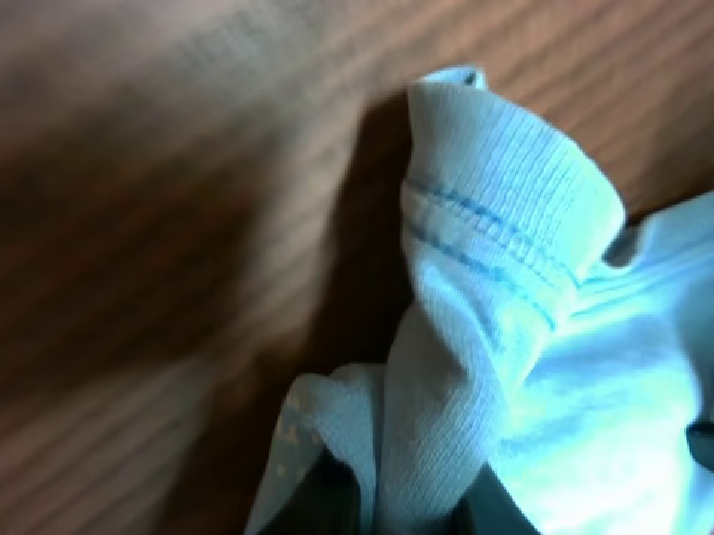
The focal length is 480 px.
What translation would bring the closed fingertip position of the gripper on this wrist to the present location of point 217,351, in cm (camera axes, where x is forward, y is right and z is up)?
(1.7, -3.9, 1.5)

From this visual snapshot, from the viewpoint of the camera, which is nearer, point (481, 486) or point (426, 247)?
point (481, 486)

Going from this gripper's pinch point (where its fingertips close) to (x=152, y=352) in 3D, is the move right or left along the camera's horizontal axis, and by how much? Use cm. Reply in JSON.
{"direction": "left", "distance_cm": 5.2}

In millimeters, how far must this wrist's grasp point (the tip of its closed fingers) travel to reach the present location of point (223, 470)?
49

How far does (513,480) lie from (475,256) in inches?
2.55

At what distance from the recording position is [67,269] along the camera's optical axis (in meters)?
0.098

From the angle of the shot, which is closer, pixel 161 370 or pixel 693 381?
pixel 161 370

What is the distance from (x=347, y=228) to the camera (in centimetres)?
11.3

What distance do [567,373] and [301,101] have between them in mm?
96

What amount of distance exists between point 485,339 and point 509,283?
0.013m

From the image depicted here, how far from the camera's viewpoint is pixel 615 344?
13.3cm

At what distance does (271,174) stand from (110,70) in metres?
0.034

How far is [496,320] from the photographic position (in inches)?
3.38

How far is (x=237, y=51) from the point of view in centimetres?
9.8

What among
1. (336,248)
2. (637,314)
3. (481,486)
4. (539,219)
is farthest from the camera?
(637,314)

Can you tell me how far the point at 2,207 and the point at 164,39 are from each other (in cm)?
4.2

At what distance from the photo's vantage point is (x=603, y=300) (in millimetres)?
133

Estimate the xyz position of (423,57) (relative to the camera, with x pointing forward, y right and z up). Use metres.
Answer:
(0.109, 0.015, 0.048)

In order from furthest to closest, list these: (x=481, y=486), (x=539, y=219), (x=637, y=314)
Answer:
(x=637, y=314), (x=539, y=219), (x=481, y=486)

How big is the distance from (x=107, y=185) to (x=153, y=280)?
20mm

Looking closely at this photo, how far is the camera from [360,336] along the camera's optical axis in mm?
122

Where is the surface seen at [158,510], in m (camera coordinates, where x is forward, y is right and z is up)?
(0.116, -0.046, -0.056)

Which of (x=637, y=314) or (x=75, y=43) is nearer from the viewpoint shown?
(x=75, y=43)

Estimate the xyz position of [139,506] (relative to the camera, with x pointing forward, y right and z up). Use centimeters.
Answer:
(11.4, -4.9, -5.4)

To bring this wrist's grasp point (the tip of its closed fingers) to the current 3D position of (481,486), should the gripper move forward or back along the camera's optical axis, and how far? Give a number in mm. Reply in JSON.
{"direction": "back", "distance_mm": 31}

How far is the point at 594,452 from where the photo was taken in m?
0.125

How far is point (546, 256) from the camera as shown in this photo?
0.091 meters
